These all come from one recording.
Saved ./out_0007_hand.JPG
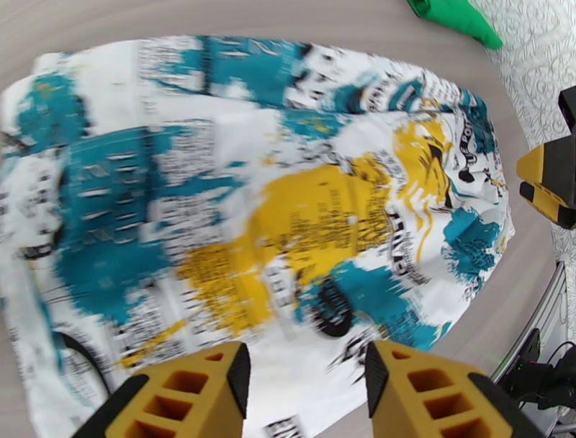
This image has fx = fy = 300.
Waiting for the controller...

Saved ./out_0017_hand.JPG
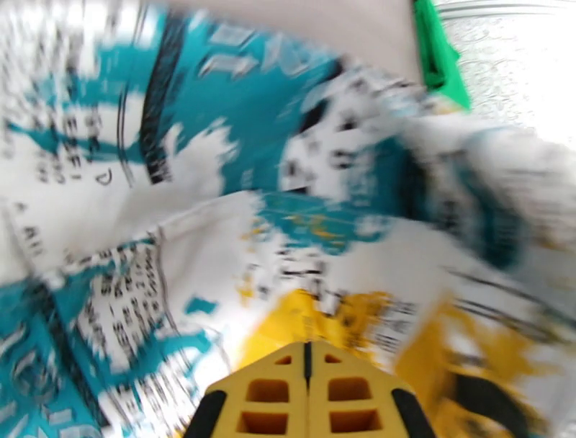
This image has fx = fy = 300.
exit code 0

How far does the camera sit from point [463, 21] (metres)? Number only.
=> 0.458
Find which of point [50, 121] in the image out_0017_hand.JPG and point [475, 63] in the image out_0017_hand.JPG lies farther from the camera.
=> point [475, 63] in the image out_0017_hand.JPG
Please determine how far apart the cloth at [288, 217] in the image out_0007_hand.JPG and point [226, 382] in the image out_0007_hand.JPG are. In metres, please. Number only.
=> 0.127
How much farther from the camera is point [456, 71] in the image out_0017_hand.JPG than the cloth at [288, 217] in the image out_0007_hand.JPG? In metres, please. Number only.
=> 0.214
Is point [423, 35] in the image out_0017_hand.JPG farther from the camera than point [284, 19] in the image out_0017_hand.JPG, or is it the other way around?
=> point [423, 35] in the image out_0017_hand.JPG
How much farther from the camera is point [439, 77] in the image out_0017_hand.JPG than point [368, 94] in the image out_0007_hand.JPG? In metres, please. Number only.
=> 0.124
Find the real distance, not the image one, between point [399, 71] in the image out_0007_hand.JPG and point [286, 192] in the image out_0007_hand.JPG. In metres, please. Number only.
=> 0.139
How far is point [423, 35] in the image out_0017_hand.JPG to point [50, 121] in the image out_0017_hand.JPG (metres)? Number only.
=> 0.447
